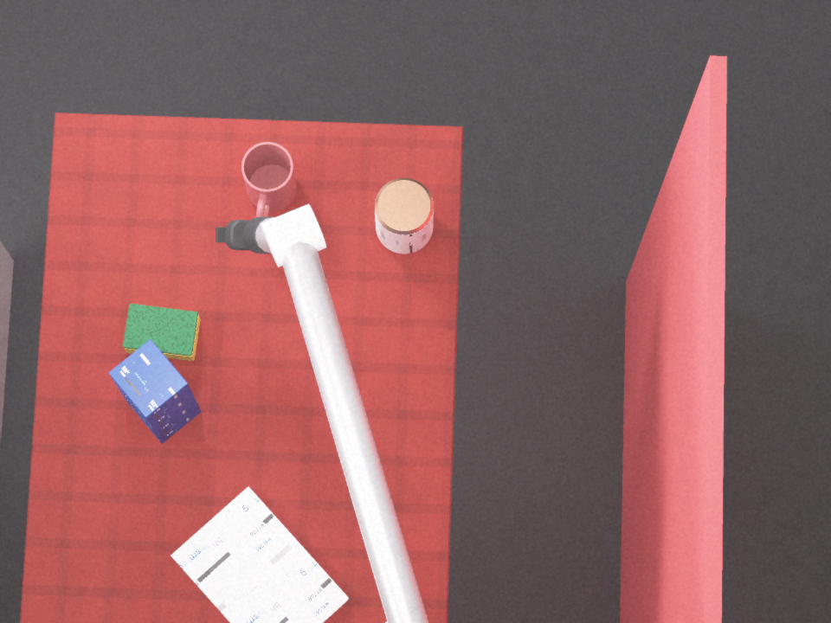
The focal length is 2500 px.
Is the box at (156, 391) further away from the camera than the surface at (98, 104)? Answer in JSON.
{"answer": false}
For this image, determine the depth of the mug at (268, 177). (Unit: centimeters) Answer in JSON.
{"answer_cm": 324}
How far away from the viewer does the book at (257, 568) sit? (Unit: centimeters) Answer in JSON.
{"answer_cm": 312}
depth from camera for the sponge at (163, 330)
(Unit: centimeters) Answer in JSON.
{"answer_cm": 316}
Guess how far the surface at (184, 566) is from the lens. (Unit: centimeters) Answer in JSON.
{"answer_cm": 312}
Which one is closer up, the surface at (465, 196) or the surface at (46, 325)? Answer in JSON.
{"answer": "surface at (46, 325)"}
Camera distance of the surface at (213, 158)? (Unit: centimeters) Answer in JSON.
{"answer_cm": 325}
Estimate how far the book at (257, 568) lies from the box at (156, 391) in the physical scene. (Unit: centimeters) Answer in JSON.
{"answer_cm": 29}
